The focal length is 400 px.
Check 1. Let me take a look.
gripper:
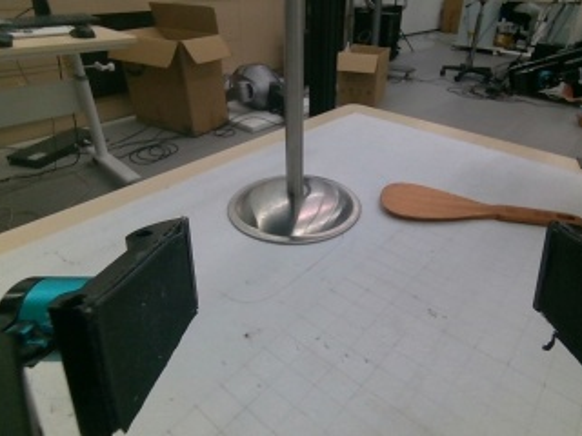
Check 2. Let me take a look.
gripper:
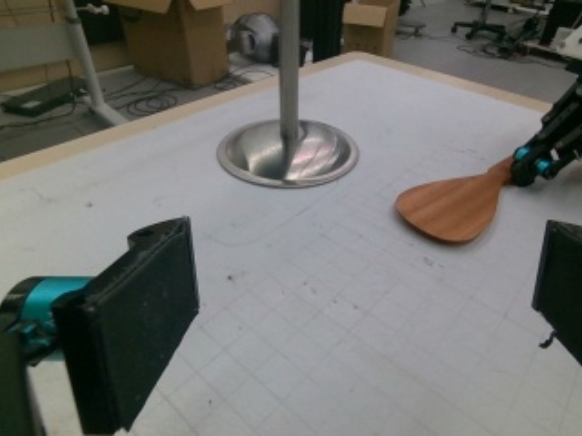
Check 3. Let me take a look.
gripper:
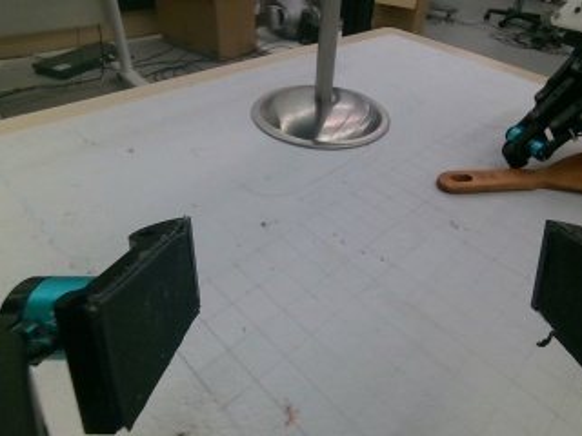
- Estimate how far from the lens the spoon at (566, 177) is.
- 34.1 centimetres
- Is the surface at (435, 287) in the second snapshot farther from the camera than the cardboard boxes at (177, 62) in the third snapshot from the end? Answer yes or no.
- No
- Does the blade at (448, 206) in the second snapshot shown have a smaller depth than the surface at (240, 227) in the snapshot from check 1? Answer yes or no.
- Yes
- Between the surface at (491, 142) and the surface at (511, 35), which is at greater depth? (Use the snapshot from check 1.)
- The surface at (511, 35)
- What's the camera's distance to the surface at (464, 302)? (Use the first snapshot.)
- 31.8 centimetres
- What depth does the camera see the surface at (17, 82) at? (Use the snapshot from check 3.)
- 193.9 centimetres
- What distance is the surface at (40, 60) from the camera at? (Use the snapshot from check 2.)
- 174.5 centimetres
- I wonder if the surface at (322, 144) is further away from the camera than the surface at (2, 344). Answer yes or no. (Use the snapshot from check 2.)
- Yes
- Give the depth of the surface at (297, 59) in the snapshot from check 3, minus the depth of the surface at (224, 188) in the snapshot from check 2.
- 19.3 centimetres
